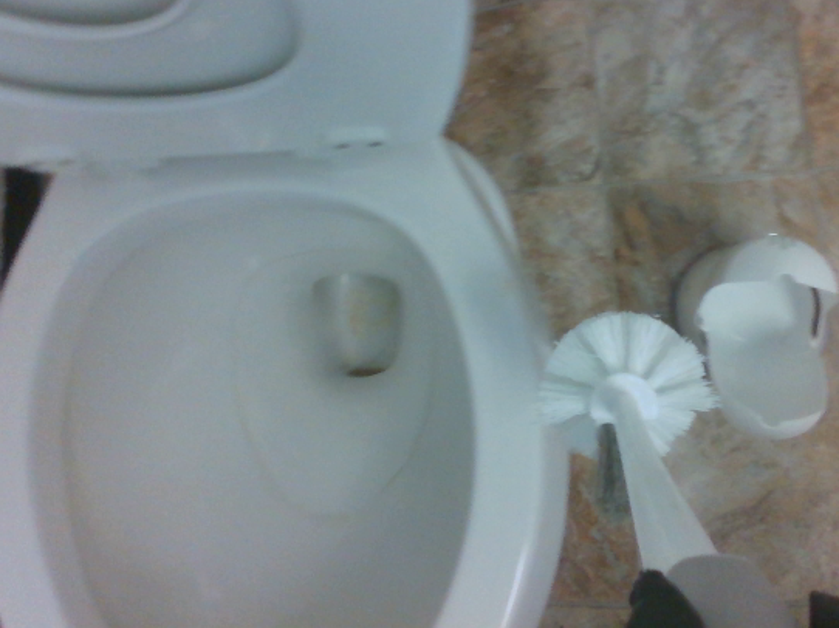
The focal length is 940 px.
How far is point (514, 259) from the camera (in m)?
0.566
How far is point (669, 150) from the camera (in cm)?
92.8
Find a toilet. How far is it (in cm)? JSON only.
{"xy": [273, 337], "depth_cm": 76.3}
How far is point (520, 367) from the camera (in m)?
0.538
